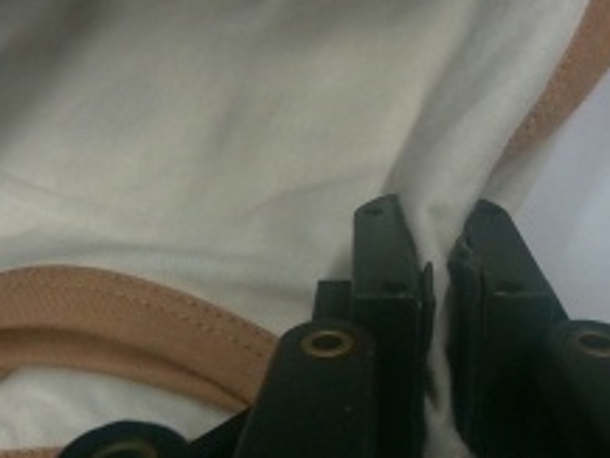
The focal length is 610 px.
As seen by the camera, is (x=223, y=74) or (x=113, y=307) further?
(x=223, y=74)

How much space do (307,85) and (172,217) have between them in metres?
0.040

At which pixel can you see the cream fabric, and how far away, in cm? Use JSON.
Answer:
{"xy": [442, 259], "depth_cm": 9.1}

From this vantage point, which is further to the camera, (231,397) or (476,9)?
(476,9)

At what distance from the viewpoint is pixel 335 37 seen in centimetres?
13.7

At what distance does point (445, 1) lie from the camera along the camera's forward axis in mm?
132

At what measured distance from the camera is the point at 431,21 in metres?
0.130

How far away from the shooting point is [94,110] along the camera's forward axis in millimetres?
143

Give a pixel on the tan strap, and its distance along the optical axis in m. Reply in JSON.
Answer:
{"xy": [57, 313], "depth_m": 0.102}

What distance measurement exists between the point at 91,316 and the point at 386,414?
0.167 feet

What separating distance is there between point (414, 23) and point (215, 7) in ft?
0.173

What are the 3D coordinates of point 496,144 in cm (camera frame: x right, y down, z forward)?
(3.2, -1.4, 9.8)

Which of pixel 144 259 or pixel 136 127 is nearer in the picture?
pixel 144 259

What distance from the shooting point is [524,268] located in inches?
3.10

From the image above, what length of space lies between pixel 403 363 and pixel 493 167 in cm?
4.0

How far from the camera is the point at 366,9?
0.455 feet

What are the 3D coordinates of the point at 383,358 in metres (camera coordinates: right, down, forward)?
(0.010, 0.016, 0.077)

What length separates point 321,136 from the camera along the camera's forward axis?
0.121 metres

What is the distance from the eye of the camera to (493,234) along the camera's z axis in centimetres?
8.9
